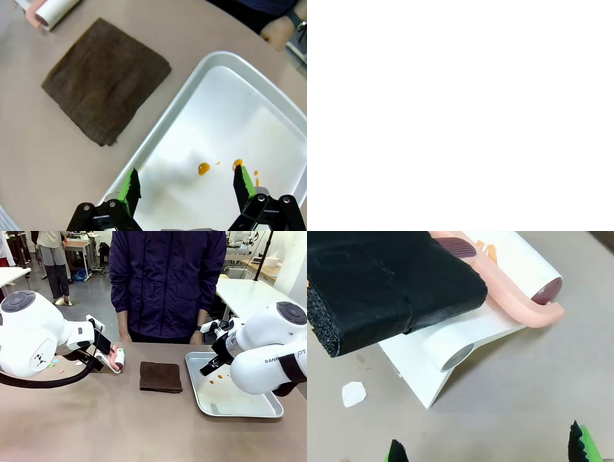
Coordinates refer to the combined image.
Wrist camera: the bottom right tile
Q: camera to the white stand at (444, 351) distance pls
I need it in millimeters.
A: 155 mm.
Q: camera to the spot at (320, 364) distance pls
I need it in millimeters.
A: 274 mm.
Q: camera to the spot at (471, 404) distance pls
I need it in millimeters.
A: 239 mm.
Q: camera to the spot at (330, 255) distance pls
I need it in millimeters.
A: 116 mm.
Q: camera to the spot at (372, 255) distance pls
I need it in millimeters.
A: 128 mm.
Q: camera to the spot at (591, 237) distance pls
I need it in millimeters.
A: 245 mm.
